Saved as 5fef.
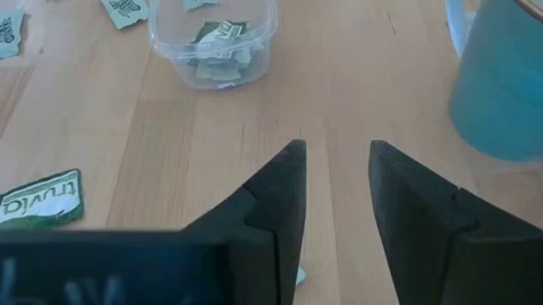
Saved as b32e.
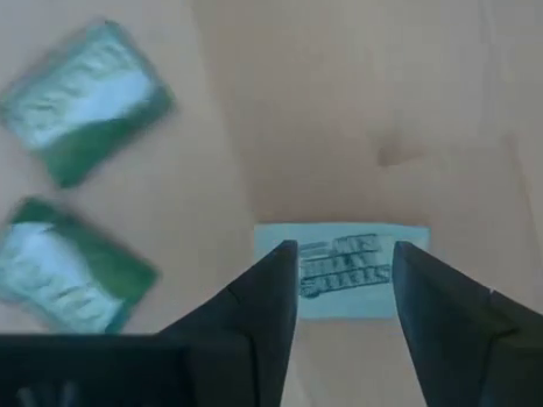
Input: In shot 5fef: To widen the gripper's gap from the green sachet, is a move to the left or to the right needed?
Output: Right
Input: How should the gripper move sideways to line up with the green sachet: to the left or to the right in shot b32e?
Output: Left
